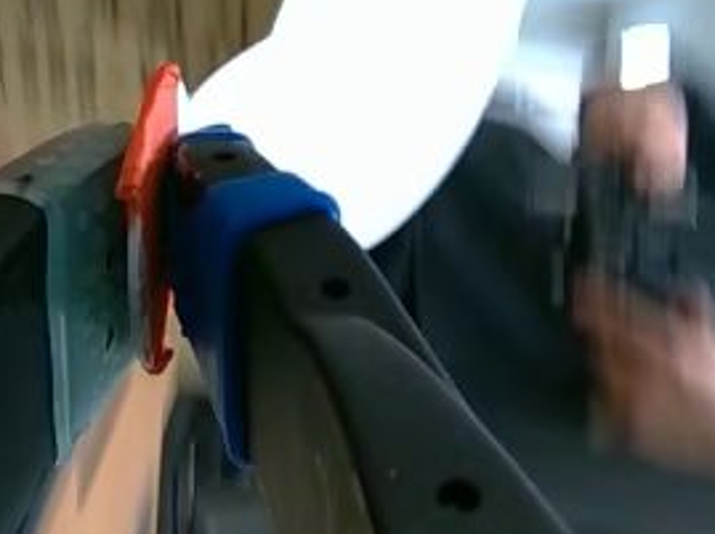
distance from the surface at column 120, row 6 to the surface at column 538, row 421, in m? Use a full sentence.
The real-world distance between the surface at column 120, row 6 and the surface at column 538, row 421 is approximately 0.775 m.
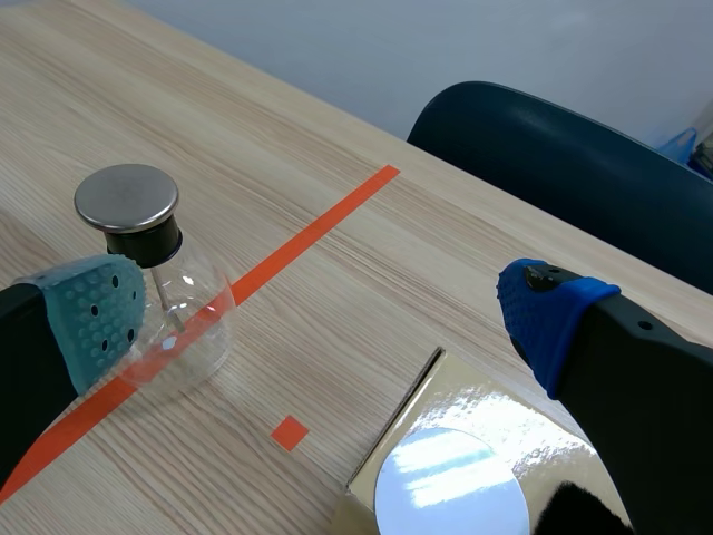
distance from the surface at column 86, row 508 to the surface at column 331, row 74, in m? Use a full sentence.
The real-world distance between the surface at column 86, row 508 and the surface at column 331, row 74 is approximately 1.007 m.
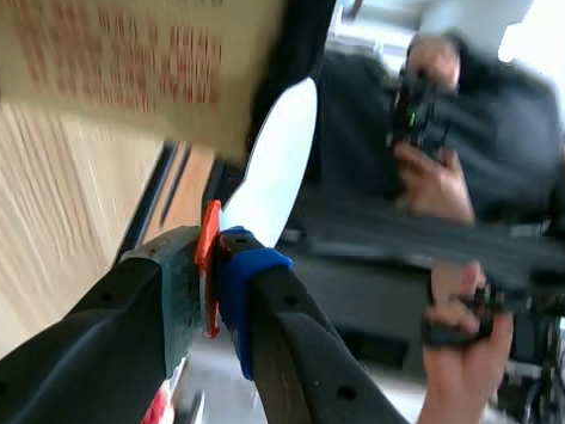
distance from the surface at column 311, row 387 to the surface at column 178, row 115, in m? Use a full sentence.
The real-world distance between the surface at column 311, row 387 and the surface at column 178, row 115 is approximately 0.125 m.
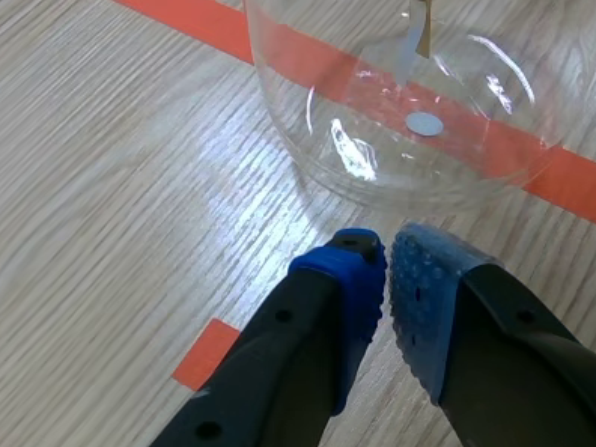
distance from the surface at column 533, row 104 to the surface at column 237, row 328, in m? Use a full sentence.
The real-world distance between the surface at column 533, row 104 and the surface at column 237, row 328 is approximately 0.116 m.
